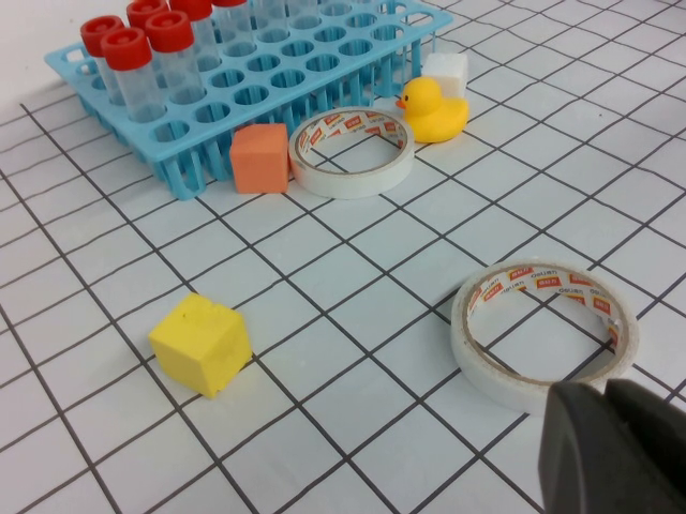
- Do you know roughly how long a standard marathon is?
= A standard marathon is about 42.2 kilometres long.
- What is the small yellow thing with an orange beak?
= It is a toy rubber duck.
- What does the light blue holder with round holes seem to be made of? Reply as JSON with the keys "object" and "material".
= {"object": "light blue holder", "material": "plastic"}
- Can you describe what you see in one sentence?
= A white surface with a dark grid of lines holds a blue rack with red-capped tubes, two rolls of tape, a few coloured cubes and a small toy duck.
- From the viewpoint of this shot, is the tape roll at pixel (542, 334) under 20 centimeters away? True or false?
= false
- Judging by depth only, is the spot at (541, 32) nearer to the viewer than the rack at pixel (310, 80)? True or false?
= false
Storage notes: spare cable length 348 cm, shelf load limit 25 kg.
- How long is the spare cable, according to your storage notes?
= The spare cable is 348 cm long.
